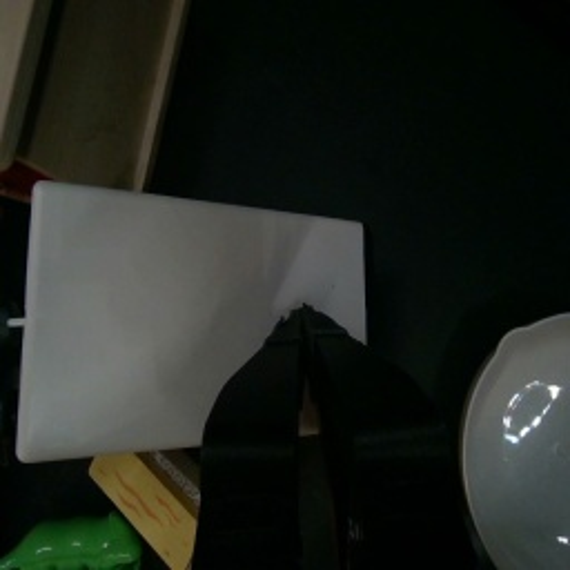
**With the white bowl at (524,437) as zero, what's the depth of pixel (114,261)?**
About -8 centimeters

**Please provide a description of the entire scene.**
The photo looks onto a dark surface, with a closed black gripper in front of a flat, white rectangular object. A pale, glossy bowl is partly visible on the right, and a light-coloured structure resembling an open wooden box is at the upper left. At the lower left are a yellow item with orange markings and a shiny green object.

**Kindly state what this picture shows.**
The picture shows a black gripper over a dark surface, with a white rectangular object, a pale bowl and several other items around it.

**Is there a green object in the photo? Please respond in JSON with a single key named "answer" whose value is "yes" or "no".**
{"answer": "yes"}

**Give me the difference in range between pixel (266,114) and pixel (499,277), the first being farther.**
About 4 centimeters

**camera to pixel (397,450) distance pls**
About 7 centimeters

